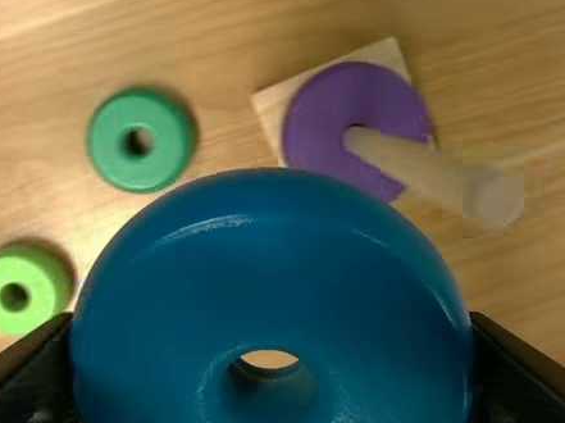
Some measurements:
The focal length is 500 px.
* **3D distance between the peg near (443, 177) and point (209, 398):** 8.0cm
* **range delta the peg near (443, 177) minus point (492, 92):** -16.7cm
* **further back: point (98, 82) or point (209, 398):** point (98, 82)
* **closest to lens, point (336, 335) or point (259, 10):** point (336, 335)
